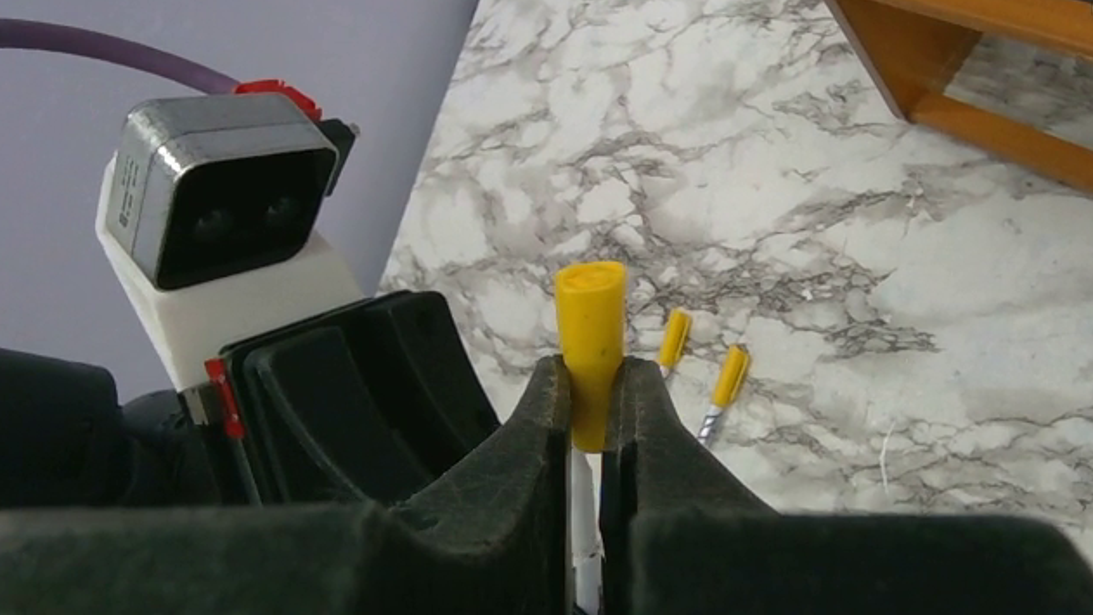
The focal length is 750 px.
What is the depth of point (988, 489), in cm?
39.9
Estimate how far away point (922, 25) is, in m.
0.428
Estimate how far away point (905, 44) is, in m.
0.428
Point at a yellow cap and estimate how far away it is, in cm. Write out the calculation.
Position in the image: (588, 283)
Edges: (563, 356), (622, 356)
Apparent span = 622 − 563 = 59 px
True span ≈ 1.0 cm
Distance = focal length × true span ÷ apparent span = 750 × 1.0 ÷ 59 = 12.7 cm
